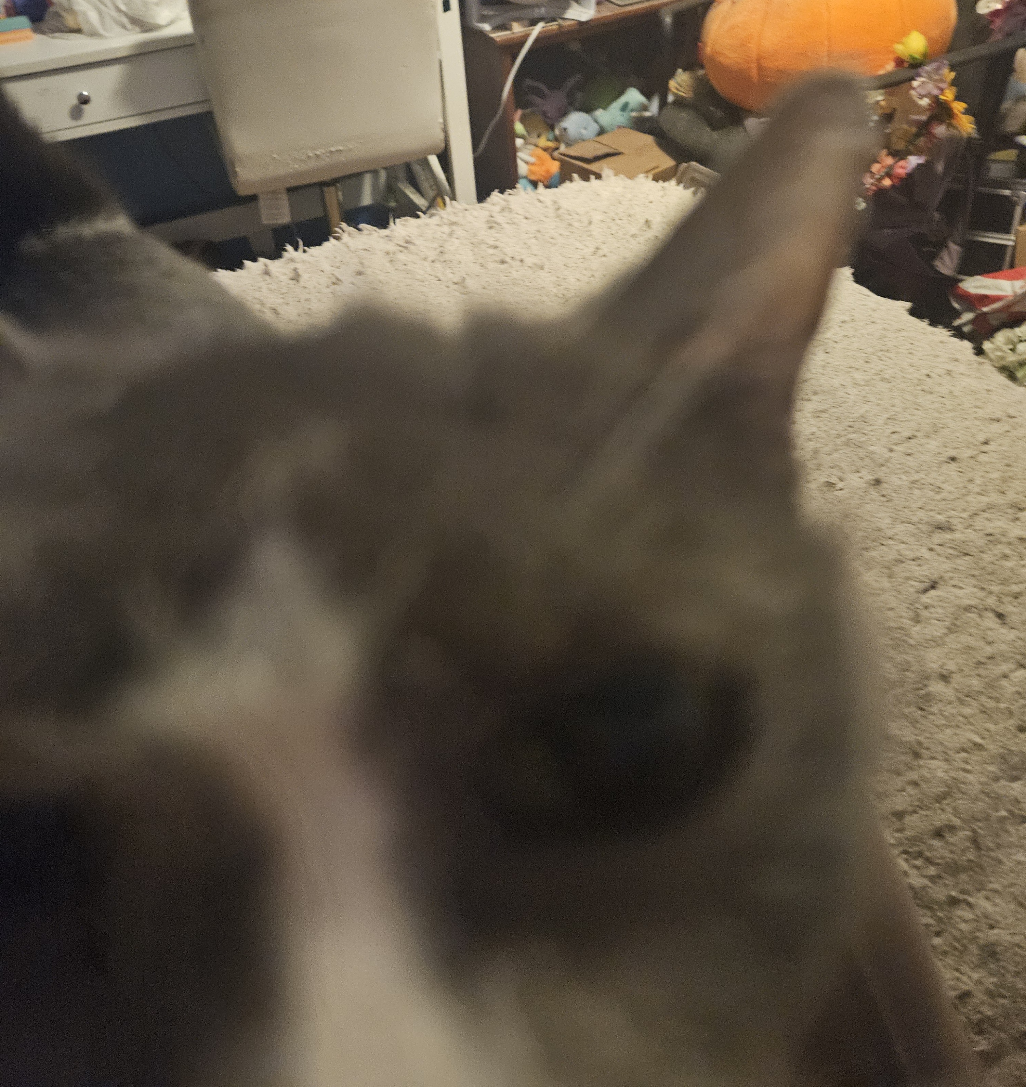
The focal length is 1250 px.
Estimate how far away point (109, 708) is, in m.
1.057
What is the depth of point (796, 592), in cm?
115.0
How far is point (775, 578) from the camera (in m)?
1.141
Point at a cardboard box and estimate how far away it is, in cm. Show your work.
Position in the image: (616, 157)
Opposite edges: (555, 157), (672, 159)
Size in the image = sqrt((672 - 555)^2 + (159 - 157)^2) = 117 px
True size ≈ 25.0 cm
Depth = focal length * true size / size in the image = 1250 * 25.0 / 117 = 267.1 cm
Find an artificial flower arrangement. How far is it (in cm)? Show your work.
Position in the image: (915, 113)
Opposite edges: (889, 187), (1011, 0)
Size in the image = sqrt((1011 - 889)^2 + (187 - 0)^2) = 223 px
True size ≈ 39.1 cm
Depth = focal length * true size / size in the image = 1250 * 39.1 / 223 = 219.2 cm
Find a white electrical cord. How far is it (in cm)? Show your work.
Position in the image: (509, 87)
Opposite edges: (476, 158), (542, 20)
Size in the image = sqrt((542 - 476)^2 + (158 - 20)^2) = 153 px
True size ≈ 32.2 cm
Depth = focal length * true size / size in the image = 1250 * 32.2 / 153 = 263.1 cm
